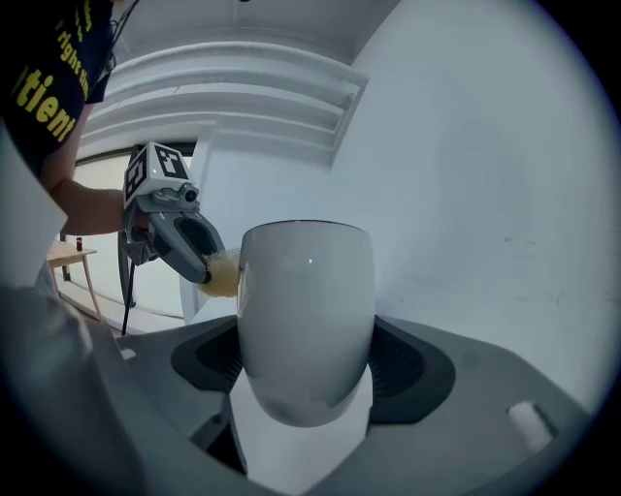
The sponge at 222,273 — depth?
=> It's 13.3 cm away.
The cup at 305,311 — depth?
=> It's 5.1 cm away.
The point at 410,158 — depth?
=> It's 39.7 cm away.
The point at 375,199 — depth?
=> It's 57.9 cm away.
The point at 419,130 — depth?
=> It's 34.5 cm away.
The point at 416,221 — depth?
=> It's 38.4 cm away.
